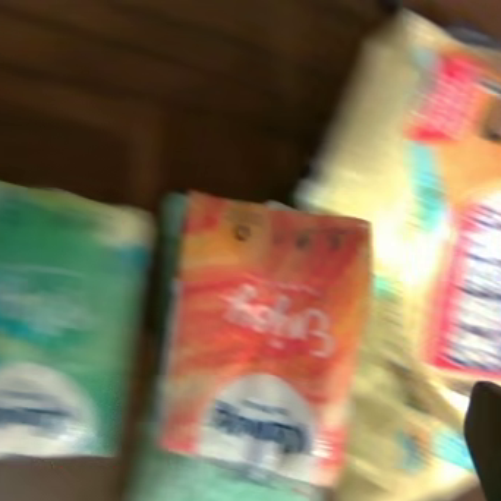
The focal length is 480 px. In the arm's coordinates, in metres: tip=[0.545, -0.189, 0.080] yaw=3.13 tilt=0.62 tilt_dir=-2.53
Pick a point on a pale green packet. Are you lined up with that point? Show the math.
Pale green packet: at (44, 249)
Spot straight below the gripper: (121, 364)
Error right in the image ≈ -0.020 m
Error up in the image ≈ 0.035 m
Image right, in the arm's axes = (cos(yaw), sin(yaw)) = (cos(3.13), sin(3.13)) = (-1.000, 0.012)
Image up, in the arm's axes = (-sin(yaw), cos(yaw)) = (-0.012, -1.000)
Move = error right × image right + error up × image up = -0.020 × (-1.000, 0.012) + 0.035 × (-0.012, -1.000) = (0.020, -0.035) m
Goal = tip + move = (0.545, -0.189) + (0.020, -0.035) = (0.565, -0.224) m
Distance to move = √(0.020² + (-0.035)²) = 0.040 m
Lined up (within 0.02 m)? 0.040 ≥ 0.02, so no
